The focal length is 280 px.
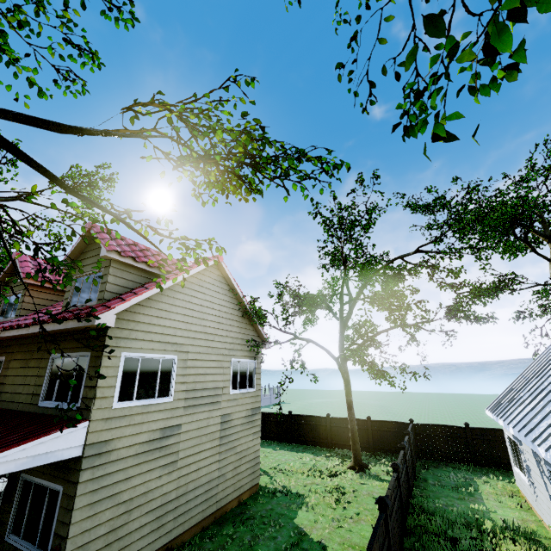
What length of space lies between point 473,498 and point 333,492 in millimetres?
5565

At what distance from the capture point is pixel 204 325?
416 inches

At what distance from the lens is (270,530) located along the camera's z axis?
29.4ft

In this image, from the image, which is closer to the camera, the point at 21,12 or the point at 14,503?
the point at 21,12

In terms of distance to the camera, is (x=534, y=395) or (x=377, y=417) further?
(x=377, y=417)

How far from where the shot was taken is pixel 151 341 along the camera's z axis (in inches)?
332

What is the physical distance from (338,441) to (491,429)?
861cm

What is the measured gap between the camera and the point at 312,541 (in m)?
8.41

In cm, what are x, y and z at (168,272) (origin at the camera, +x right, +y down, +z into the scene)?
(-381, -11, 980)

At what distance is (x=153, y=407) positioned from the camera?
26.7ft

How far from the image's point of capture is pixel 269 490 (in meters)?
12.0

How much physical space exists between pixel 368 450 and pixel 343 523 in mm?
9089

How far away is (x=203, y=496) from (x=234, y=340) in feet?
17.8

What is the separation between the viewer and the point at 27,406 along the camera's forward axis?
8.02 meters

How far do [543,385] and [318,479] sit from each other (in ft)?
32.6

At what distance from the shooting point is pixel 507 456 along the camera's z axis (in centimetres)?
1436

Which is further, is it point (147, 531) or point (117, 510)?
point (147, 531)

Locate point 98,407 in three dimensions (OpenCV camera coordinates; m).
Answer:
(-4.37, 3.26, 6.80)

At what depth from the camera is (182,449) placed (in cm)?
884

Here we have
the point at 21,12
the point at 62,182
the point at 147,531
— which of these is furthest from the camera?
the point at 147,531

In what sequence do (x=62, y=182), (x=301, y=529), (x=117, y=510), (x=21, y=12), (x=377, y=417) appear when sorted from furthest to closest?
1. (x=377, y=417)
2. (x=301, y=529)
3. (x=117, y=510)
4. (x=21, y=12)
5. (x=62, y=182)

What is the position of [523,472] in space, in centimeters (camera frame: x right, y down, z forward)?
(967, 769, 1077)

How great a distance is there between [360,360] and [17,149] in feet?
46.8
